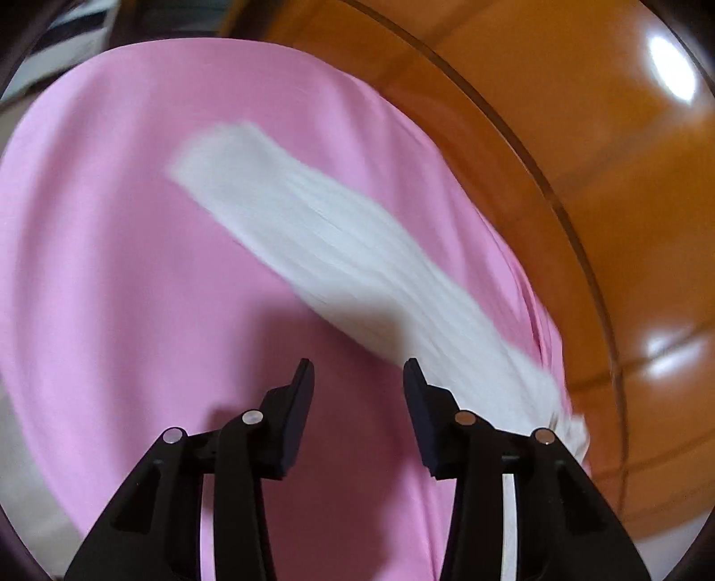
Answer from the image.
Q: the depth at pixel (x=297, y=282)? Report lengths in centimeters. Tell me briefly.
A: I'd estimate 16.9 cm.
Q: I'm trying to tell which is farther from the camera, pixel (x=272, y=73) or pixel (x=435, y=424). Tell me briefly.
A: Pixel (x=272, y=73) is the more distant one.
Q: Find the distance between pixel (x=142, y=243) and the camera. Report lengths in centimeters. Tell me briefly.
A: Approximately 11.7 cm.
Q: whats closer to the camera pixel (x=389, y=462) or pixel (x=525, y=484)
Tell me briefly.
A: The nearer one is pixel (x=525, y=484).
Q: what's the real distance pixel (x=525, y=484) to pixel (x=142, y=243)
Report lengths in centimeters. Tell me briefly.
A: That's roughly 19.9 cm.
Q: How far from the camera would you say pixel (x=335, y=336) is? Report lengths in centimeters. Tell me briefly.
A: The camera is 17.6 cm from pixel (x=335, y=336).
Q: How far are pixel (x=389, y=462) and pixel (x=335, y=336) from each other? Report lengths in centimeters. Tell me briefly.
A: Estimated: 9.5 cm.
